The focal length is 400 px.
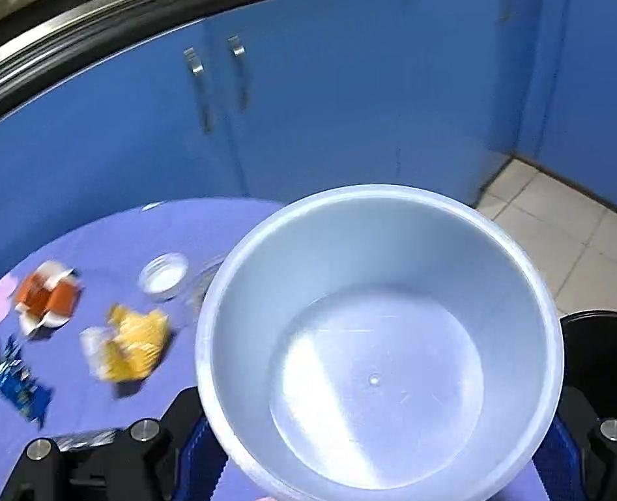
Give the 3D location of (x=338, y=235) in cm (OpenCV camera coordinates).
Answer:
(0.8, -0.4, 11.1)

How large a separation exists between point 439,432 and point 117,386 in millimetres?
235

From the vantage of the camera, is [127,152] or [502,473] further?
[127,152]

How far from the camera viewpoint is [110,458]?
0.070m

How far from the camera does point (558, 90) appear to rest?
3.390ft

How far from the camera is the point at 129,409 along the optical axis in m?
0.236

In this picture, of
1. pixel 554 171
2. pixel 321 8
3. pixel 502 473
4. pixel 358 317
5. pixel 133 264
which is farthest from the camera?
pixel 554 171

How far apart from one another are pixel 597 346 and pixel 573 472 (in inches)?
14.36

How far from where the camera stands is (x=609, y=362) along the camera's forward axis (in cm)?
33.0

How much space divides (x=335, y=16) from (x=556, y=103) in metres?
0.947

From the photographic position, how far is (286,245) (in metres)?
0.106

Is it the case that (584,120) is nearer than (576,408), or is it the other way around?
(576,408)

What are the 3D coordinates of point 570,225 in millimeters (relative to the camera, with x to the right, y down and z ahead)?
(821, -84, 1078)

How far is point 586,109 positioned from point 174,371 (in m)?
1.307

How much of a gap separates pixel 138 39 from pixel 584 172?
4.407 ft

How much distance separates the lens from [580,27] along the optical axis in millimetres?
846

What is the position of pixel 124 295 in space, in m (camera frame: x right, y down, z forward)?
(-0.154, 0.036, 0.308)

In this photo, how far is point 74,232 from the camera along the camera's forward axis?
0.380m

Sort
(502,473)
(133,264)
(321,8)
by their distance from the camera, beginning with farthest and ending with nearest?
(321,8) > (133,264) > (502,473)

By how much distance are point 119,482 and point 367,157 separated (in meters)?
0.722

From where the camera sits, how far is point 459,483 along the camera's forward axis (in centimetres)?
7.0

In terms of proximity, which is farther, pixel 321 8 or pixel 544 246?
pixel 544 246

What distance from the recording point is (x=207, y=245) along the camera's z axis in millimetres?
336
